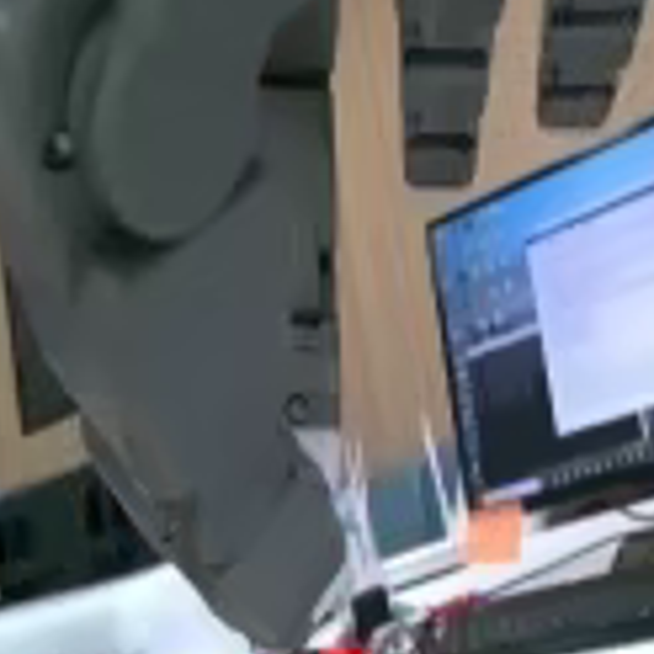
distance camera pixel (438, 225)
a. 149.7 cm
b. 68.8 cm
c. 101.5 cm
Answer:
c.
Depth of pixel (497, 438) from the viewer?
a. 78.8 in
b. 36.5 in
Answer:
b.
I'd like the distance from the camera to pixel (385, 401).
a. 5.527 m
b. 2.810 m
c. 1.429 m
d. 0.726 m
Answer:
b.
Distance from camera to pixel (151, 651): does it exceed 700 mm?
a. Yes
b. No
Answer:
a.
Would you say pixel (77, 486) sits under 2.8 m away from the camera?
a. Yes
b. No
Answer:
a.
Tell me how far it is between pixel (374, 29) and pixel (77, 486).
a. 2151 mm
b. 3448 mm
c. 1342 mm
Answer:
a.
